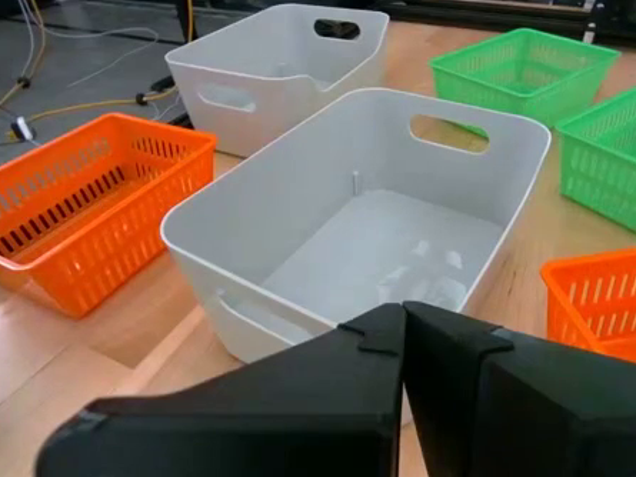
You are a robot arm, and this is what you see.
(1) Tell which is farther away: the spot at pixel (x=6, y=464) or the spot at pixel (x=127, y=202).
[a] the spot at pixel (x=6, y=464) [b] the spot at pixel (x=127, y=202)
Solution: [b] the spot at pixel (x=127, y=202)
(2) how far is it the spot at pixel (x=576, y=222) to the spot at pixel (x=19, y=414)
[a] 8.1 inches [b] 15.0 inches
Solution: [b] 15.0 inches
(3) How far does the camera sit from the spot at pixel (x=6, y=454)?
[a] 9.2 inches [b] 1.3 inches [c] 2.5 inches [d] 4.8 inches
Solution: [a] 9.2 inches
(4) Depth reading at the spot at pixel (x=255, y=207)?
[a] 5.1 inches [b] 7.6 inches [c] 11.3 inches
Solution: [c] 11.3 inches
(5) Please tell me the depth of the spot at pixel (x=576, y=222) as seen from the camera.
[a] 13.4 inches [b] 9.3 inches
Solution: [a] 13.4 inches
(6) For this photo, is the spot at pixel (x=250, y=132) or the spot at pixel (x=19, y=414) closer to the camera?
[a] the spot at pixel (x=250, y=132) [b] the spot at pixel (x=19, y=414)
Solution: [b] the spot at pixel (x=19, y=414)
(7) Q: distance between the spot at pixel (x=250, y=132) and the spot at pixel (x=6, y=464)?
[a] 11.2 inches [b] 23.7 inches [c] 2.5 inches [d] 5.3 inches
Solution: [a] 11.2 inches
